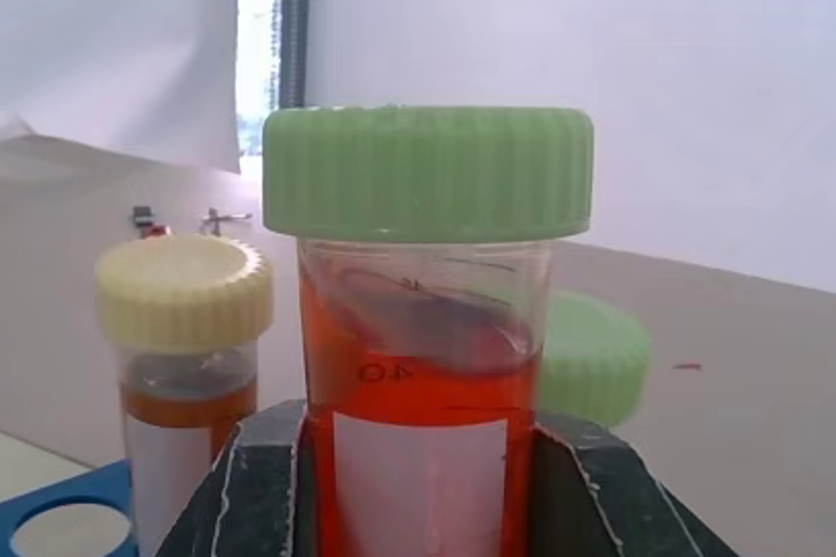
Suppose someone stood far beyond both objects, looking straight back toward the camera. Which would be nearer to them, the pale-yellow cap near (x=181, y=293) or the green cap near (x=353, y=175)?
The pale-yellow cap
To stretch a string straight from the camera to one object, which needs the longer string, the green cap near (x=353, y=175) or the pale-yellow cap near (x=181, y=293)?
The pale-yellow cap
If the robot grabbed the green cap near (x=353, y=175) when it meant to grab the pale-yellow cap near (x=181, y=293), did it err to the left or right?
Right
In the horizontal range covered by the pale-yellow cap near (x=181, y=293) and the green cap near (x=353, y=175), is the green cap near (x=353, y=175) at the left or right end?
Right
